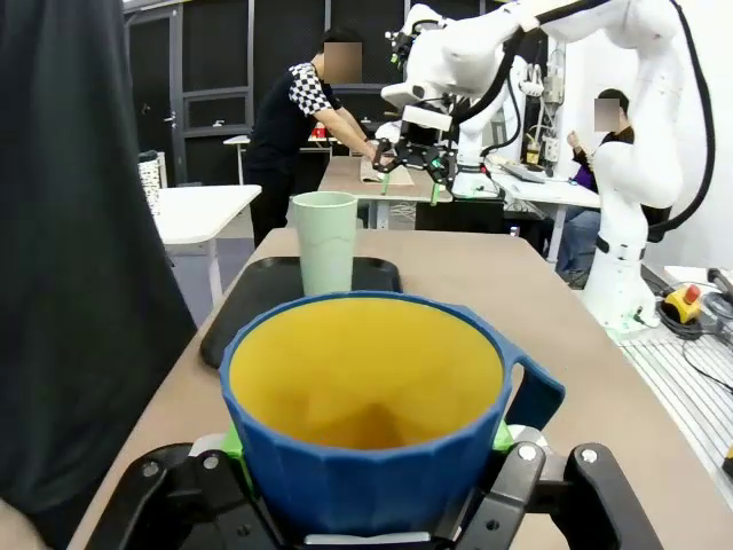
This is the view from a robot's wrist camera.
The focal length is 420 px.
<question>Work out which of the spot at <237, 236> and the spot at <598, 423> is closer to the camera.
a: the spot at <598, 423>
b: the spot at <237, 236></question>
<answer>a: the spot at <598, 423></answer>
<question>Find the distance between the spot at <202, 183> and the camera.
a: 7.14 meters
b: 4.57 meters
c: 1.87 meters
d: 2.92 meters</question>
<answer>b: 4.57 meters</answer>
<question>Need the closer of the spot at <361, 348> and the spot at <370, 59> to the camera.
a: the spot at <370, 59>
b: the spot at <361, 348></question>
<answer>b: the spot at <361, 348></answer>
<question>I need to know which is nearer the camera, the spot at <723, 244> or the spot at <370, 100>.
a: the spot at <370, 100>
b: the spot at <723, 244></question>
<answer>b: the spot at <723, 244></answer>
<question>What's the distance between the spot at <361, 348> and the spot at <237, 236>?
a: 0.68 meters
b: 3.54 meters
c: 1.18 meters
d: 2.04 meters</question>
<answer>b: 3.54 meters</answer>
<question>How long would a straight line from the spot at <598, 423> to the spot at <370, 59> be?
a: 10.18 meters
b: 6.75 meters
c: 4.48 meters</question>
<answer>c: 4.48 meters</answer>
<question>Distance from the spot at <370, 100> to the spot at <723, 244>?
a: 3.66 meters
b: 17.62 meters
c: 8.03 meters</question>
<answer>a: 3.66 meters</answer>
